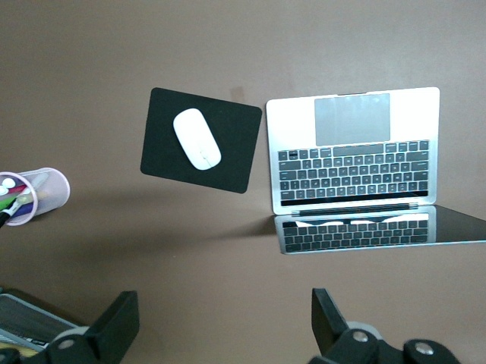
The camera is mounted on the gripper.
Operator: Should the white mouse at 196,139 go left or right, in this view, to end up in line with the gripper?
Options: left | right
Robot: right
Operator: Which way along the image's horizontal axis does the silver-grey laptop at 350,153 need to go to meet the white mouse at 196,139? Reply with left or right.
Options: left | right
Robot: left
Operator: In the image, which vertical direction moves the gripper toward the white mouse at 196,139?
Options: up | down
Robot: up
Operator: Would the gripper's fingertips pass the silver-grey laptop at 350,153 on a forward move of 20 cm?
Options: No | Yes
Robot: No
Operator: Down or up in the image: which way moves the gripper away from the silver-grey laptop at 350,153?
Options: down | up
Robot: down
